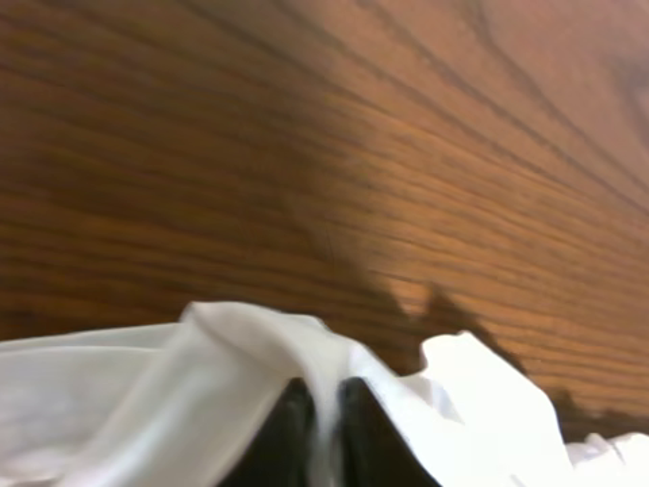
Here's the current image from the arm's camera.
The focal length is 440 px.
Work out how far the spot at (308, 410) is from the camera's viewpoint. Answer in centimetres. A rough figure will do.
Roughly 8 centimetres
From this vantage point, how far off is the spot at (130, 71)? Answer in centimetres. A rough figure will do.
Roughly 11 centimetres
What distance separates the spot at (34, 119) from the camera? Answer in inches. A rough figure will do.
Roughly 4 inches
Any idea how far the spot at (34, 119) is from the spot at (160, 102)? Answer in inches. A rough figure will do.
Roughly 1 inch
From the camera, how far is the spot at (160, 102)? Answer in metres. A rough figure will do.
Roughly 0.11 metres
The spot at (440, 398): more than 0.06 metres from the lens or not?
Yes
